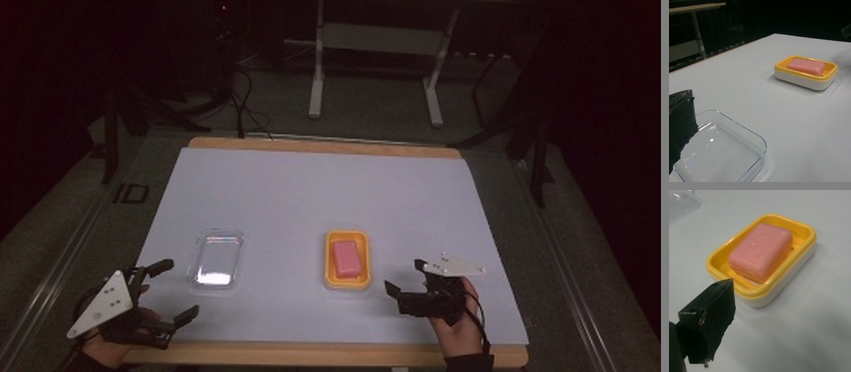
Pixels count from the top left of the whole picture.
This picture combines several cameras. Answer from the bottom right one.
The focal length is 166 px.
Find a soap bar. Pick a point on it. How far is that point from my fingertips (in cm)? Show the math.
Where the fingertips would meet: at (795, 290), depth ≈ 11.2 cm
Soap bar: at (760, 251), depth ≈ 18.7 cm
Ahead = object depth − fingertip depth = 18.7 − 11.2 = 7.5 cm
Right of the fingertips ≈ -3.4 cm
Down from the fingertips ≈ -3.9 cm
Straight-line distance = √(ahead² + right² + down²) = √(7.5² + (-3.4)² + (-3.9)²) = 9.1 cm
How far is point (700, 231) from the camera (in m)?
0.294
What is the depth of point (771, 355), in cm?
16.1
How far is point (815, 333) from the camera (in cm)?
17.0
